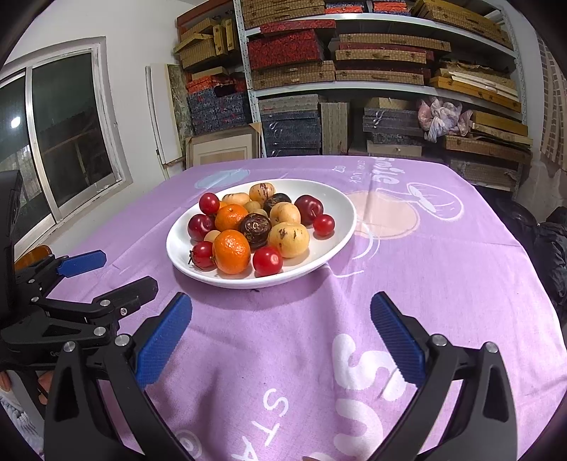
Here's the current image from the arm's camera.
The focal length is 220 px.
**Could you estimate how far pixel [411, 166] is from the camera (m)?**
0.511 m.

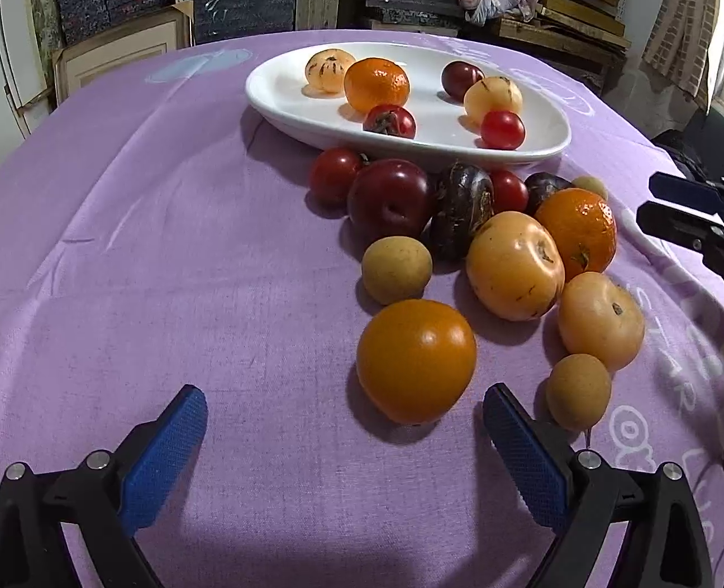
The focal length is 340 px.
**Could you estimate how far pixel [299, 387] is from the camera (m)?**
0.119 m.

